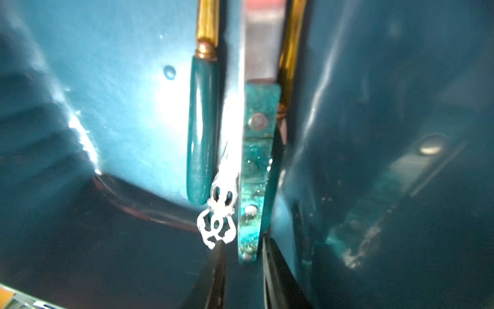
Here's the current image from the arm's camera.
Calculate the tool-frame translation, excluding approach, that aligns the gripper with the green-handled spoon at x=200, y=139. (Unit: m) 0.02 metres left, 0.06 metres up.
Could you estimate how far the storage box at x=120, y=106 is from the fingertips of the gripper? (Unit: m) 0.10 metres.
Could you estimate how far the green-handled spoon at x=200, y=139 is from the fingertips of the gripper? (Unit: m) 0.06 metres.
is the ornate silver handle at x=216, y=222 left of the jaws Yes.
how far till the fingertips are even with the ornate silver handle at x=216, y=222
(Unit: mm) 16 millimetres.
